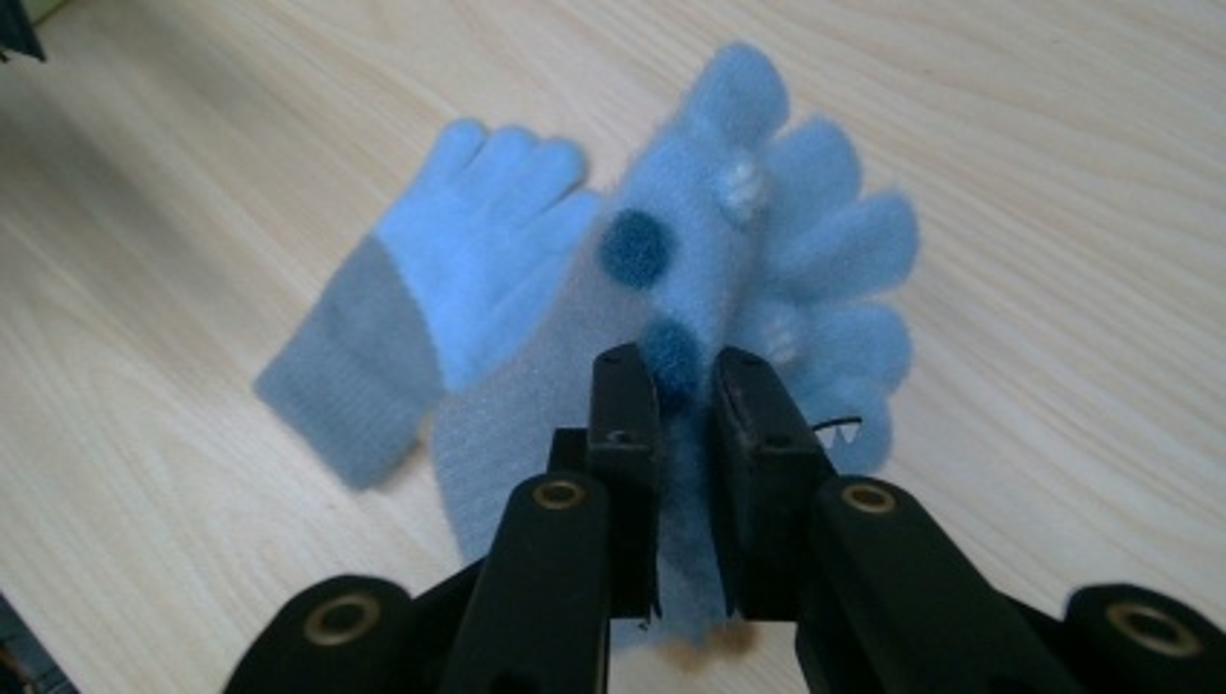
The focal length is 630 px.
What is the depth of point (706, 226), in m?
0.09
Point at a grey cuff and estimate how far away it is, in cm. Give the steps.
Location: (351, 383)
Endpoints: (301, 433), (417, 316)
Span in pixels = sqrt((417 - 301)^2 + (433 - 316)^2) = 165 px
Actual span ≈ 5.2 cm
Distance = focal length * actual span / span in pixels = 630 * 5.2 / 165 = 19.9 cm
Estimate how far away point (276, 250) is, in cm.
23.6
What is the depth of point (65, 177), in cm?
25.2
